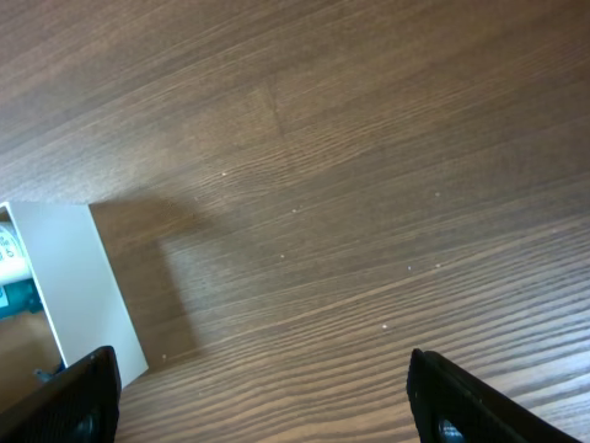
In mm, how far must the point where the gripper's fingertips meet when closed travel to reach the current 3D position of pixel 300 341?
299

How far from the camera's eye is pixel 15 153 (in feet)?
1.383

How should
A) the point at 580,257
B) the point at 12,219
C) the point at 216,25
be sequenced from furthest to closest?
the point at 216,25 → the point at 580,257 → the point at 12,219

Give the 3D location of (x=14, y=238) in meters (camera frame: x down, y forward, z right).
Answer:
(0.014, 0.312, -0.230)

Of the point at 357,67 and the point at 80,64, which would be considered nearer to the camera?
the point at 357,67

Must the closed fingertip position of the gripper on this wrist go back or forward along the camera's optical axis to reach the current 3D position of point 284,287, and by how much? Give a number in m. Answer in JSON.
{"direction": "forward", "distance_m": 0.289}

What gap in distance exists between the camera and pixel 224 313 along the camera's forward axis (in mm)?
392

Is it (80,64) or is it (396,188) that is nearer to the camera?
(396,188)

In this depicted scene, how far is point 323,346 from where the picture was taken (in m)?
0.380

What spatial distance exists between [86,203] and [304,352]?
272 mm

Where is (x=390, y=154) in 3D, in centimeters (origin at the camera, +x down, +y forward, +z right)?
(-6.1, 36.9, 8.7)

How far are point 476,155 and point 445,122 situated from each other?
1.57 inches

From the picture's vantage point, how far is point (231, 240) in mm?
390

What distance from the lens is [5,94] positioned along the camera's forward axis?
16.64 inches

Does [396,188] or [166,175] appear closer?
[396,188]

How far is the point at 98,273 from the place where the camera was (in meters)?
0.383

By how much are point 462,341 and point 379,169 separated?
0.171 m

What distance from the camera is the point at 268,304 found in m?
0.386

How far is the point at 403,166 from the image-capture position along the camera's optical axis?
0.368 m

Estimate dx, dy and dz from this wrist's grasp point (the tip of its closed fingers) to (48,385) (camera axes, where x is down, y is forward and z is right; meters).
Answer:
(-0.005, -0.026, -0.039)

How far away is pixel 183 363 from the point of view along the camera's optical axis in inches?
15.67

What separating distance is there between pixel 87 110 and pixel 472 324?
43.4 centimetres

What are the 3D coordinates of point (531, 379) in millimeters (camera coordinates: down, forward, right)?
(138, 356, 206)

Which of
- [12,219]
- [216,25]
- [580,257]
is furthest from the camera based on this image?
[216,25]

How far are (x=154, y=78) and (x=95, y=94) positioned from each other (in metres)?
0.069

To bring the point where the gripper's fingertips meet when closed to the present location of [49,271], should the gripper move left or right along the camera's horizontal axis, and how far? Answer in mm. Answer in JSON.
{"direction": "left", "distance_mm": 201}
